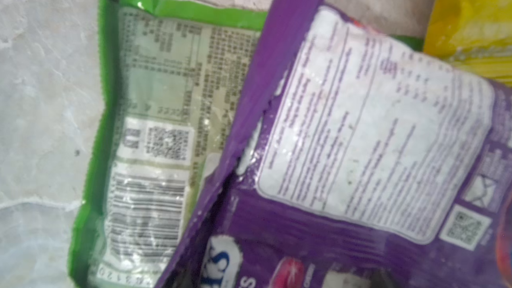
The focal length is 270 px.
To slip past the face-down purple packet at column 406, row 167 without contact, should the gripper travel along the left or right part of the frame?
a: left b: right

a

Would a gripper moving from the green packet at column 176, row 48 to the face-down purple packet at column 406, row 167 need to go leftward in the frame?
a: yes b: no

b

